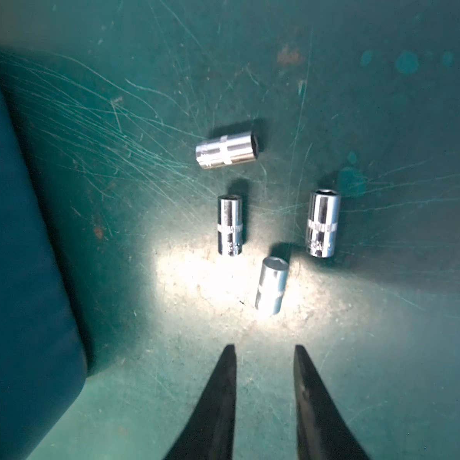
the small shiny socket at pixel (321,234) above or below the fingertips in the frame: above
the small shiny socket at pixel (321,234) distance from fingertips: 5.5 cm
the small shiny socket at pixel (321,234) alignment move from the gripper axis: 2.6 cm to the right, 3.5 cm up
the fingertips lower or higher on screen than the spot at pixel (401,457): higher
